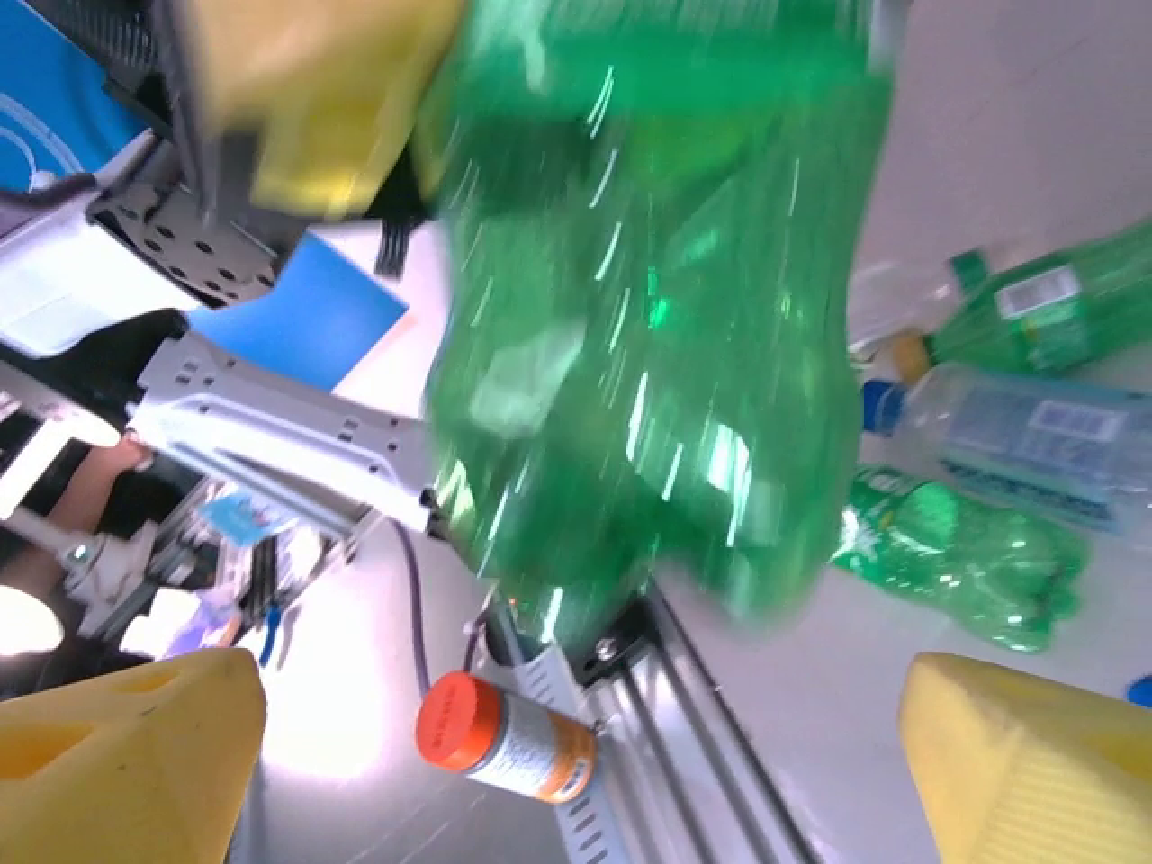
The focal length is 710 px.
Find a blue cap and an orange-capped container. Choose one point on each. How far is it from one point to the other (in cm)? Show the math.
Blue cap: pixel (882, 395), depth ~ 40.2 cm
Orange-capped container: pixel (477, 729), depth ~ 38.4 cm
Offset in the image plane ~ 29.3 cm
Depth offset = 40.2 - 38.4 = 1.8 cm
Straight-line distance = sqrt(offset in the image plane**2 + depth offset**2) = sqrt(29.3**2 + 1.8**2) = 29.4 cm
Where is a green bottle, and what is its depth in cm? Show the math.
Location: (998, 567)
Opposite edges: (942, 610), (979, 502)
Size in the image = sqrt((979 - 942)**2 + (610 - 502)**2) = 114 px
Real size ~ 5.3 cm
Distance from the camera = focal length * real size / size in the image = 710 * 5.3 / 114 = 33.0 cm
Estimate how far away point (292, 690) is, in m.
0.74
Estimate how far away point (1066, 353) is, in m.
0.36
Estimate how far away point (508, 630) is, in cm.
57.3
